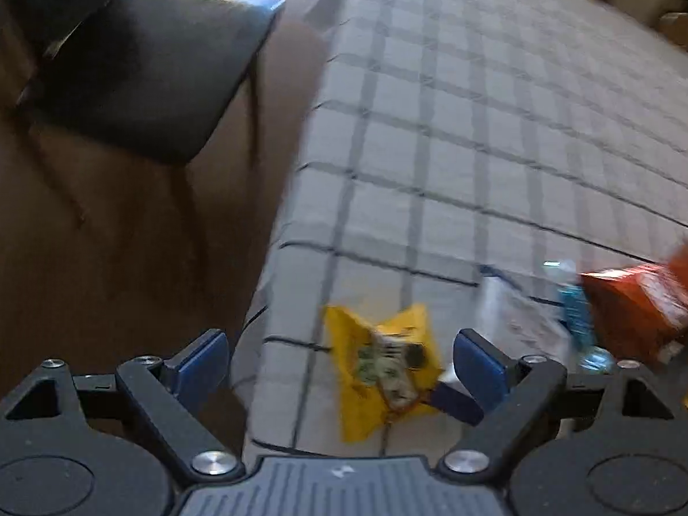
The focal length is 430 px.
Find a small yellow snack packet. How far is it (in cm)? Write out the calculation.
Pixel: (389, 367)
Edges: (338, 374), (439, 359)
Size in the image = √((439 - 338)² + (374 - 359)²) = 102 px
True size ≈ 4.2 cm
Distance = focal length · true size / size in the image = 430 · 4.2 / 102 = 17.7 cm
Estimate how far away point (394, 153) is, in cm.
24.4
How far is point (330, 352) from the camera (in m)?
0.19
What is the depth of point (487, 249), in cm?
22.6
